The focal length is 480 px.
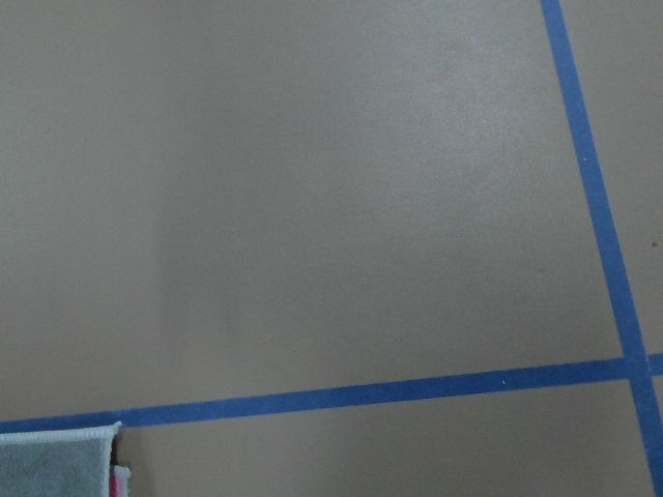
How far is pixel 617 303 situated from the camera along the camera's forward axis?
9.35 inches

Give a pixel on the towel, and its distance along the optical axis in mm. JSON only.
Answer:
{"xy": [52, 467], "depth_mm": 268}

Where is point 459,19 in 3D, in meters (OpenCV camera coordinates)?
(0.076, -0.136, 0.285)

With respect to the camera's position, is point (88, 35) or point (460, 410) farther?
point (88, 35)

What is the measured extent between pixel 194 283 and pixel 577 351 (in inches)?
8.22

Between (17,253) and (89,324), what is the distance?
0.07 m

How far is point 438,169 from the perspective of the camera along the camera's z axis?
0.879 ft

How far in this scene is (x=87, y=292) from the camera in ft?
0.95

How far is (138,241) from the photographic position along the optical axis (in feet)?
0.96

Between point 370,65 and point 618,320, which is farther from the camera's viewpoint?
point 370,65

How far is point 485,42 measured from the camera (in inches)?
10.96

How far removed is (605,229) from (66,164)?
32.5cm

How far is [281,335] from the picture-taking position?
26.4 cm

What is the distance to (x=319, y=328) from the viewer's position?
26.1cm

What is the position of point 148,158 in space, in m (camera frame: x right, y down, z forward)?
(-0.116, -0.056, 0.303)

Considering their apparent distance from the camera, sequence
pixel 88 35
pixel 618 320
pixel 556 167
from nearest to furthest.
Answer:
pixel 618 320
pixel 556 167
pixel 88 35

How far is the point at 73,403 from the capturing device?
0.909ft

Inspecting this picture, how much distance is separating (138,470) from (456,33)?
1.012 feet
